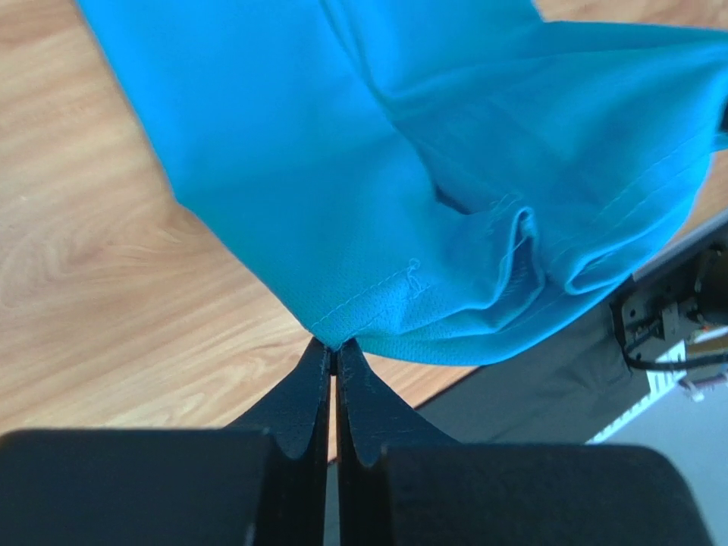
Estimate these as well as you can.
1. Check the photo: how much farther is the point at (x=243, y=403) than the point at (x=156, y=86), in centimeters?
5.6 centimetres
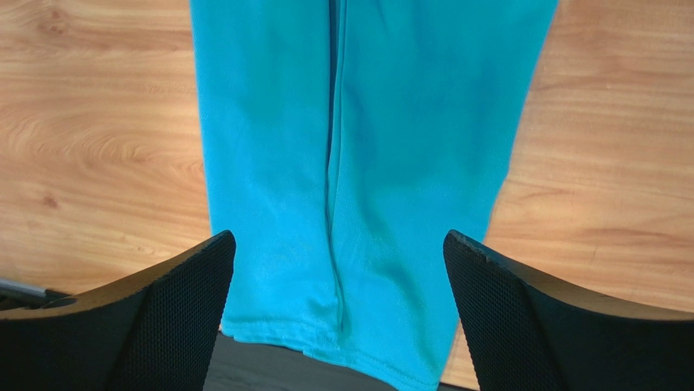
2. Check the photo: how much farther is the point at (x=239, y=210) than the point at (x=512, y=46), in centimeters?
8.9 centimetres
